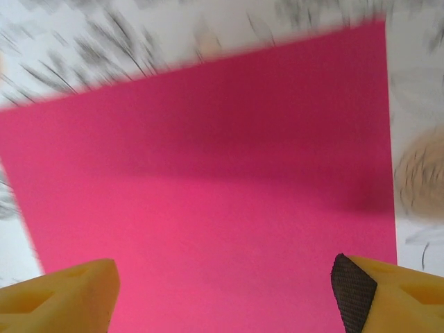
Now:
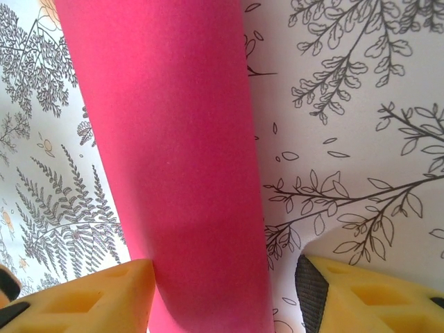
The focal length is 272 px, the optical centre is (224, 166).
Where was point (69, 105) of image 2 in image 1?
out of view
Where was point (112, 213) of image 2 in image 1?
out of view
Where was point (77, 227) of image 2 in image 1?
out of view
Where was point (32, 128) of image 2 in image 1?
out of view
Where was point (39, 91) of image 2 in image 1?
out of view
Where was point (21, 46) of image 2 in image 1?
out of view
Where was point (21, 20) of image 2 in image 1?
out of view
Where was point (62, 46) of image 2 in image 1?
out of view
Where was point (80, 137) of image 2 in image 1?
out of view
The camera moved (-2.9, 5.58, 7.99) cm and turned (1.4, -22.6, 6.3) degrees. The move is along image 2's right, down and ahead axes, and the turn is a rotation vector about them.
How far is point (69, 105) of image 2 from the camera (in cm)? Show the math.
In image 1: out of view, so can't triangulate
Depth ≈ 13.9 cm
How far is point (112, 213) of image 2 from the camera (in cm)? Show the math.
In image 1: out of view, so can't triangulate
Depth ≈ 14.6 cm
